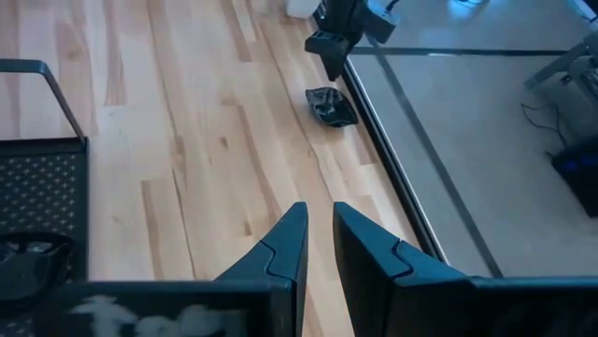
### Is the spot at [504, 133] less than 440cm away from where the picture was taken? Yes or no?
Yes

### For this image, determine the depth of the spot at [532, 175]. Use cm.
206.2

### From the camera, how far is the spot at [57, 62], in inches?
17.9

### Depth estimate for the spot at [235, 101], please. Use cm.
52.7

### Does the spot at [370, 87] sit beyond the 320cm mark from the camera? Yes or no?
No

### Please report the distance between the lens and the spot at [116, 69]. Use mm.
481

